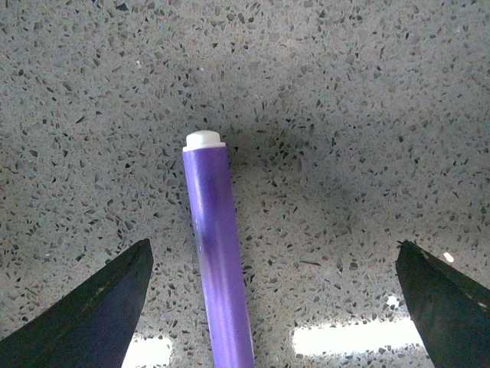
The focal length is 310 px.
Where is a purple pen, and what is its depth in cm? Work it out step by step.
Position in the image: (207, 165)
Opposite edges: (197, 253), (239, 247)
Size in pixels = √((239 - 197)² + (253 - 247)²) = 42 px
Real size ≈ 1.5 cm
Depth = focal length · real size / size in pixels = 310 · 1.5 / 42 = 11.1 cm
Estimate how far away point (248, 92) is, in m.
0.112
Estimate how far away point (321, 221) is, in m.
0.118
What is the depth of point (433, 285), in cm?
8.2
